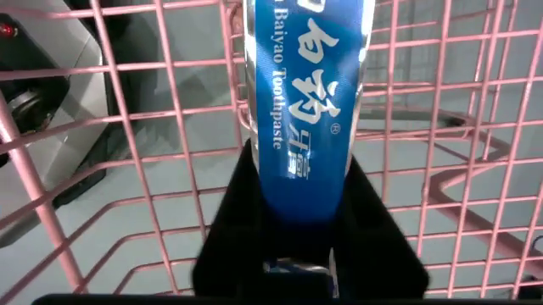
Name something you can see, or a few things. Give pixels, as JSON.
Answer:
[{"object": "blue toothpaste box", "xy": [303, 110]}]

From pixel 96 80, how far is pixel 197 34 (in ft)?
0.942

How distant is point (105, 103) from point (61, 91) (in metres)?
0.096

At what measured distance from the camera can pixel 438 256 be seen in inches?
35.15

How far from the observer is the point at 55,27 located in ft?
1.601

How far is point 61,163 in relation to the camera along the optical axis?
0.585 meters

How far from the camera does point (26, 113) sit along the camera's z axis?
0.583 metres

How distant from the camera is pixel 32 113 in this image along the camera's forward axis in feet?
1.917

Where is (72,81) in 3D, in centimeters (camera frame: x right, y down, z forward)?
(-36.4, -13.8, 52.3)

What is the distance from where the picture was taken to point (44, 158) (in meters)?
0.585

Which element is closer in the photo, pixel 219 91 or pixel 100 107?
pixel 100 107

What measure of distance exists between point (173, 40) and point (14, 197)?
1.650 ft

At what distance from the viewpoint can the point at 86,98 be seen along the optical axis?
0.532 meters

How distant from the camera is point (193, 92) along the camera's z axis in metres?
0.759

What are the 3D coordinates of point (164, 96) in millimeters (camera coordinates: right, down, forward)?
(-273, -155, 737)

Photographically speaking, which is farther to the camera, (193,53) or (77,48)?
(193,53)

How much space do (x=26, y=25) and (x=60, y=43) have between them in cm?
5.8

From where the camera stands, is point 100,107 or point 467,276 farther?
point 467,276
